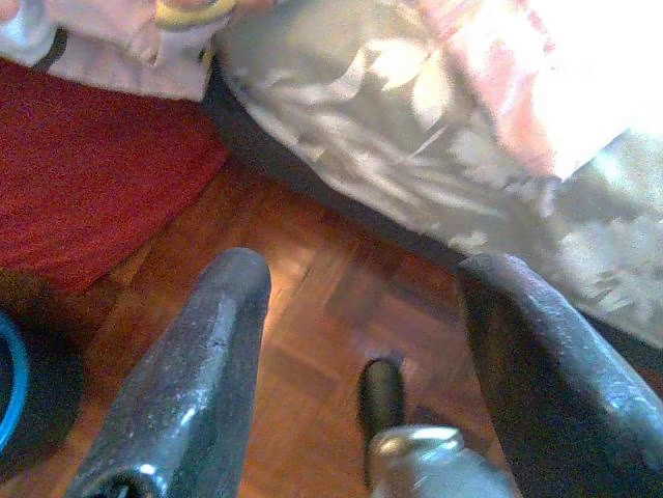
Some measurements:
Which is at less depth: point (208, 66) or point (584, 22)? Answer in a sentence.
From the camera's viewpoint, the closer of point (208, 66) and point (584, 22) is point (584, 22).
Tell me the distance between the camera and point (326, 406). Answer in a sentence.
Looking through the camera, point (326, 406) is about 651 mm away.
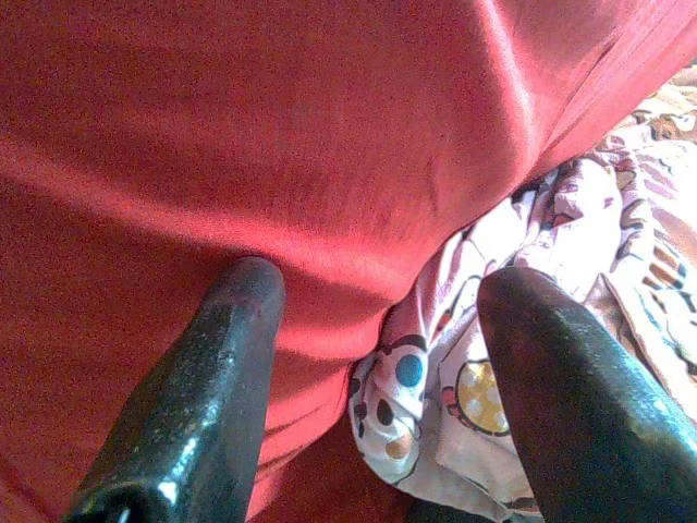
Which is at less depth: point (423, 80) or point (561, 354)? Answer in a sentence.
From the camera's viewpoint, the closer of point (423, 80) and point (561, 354) is point (561, 354).
Tell me the distance between the camera and point (211, 135). Answer in a sentence.
Looking through the camera, point (211, 135) is about 82 mm away.
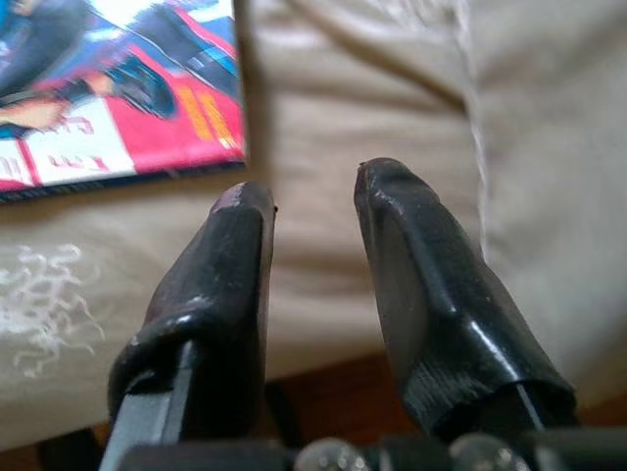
Which is at less depth: point (79, 144) or point (558, 36)? Answer in a sentence.
From the camera's viewpoint, the closer of point (79, 144) and point (558, 36) is point (558, 36).
Tell me the distance between the camera and point (147, 56). Answer in a sentence.
Looking through the camera, point (147, 56) is about 187 mm away.
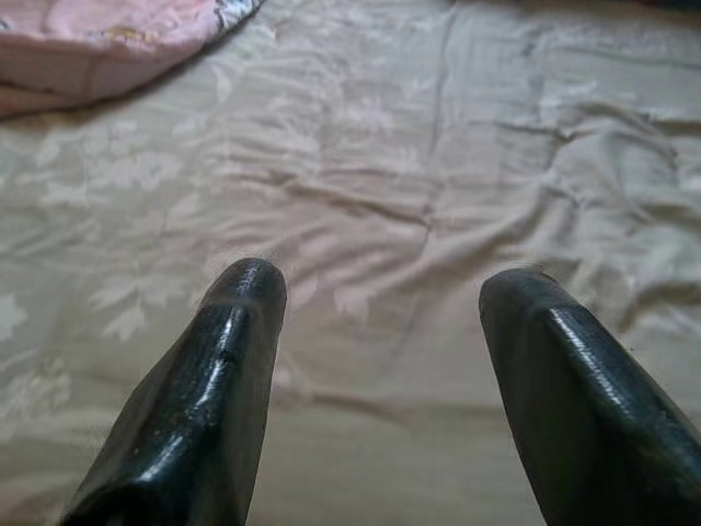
Which is at less depth: point (307, 447) or point (302, 93)? Answer in a sentence.
From the camera's viewpoint, the closer of point (307, 447) and point (302, 93) is point (307, 447).
Tell me the distance between the camera and point (318, 502). Answer in a sentence.
Looking through the camera, point (318, 502) is about 263 mm away.
